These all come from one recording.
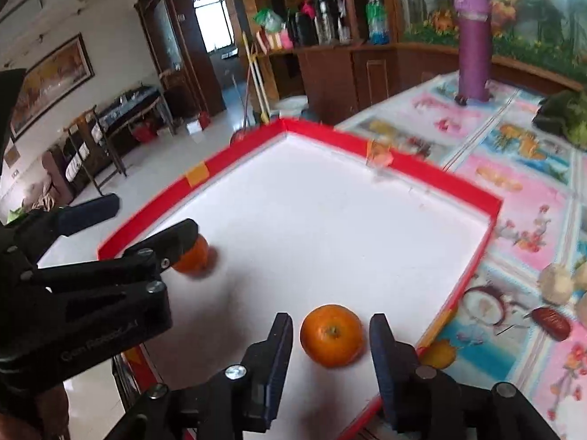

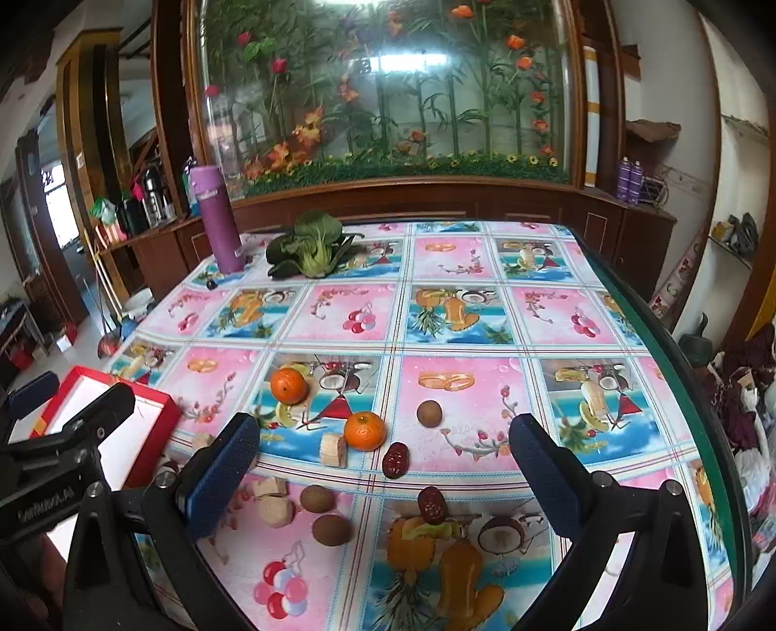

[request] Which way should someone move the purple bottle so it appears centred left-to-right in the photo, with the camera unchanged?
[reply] right
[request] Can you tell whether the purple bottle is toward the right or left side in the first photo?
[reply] right
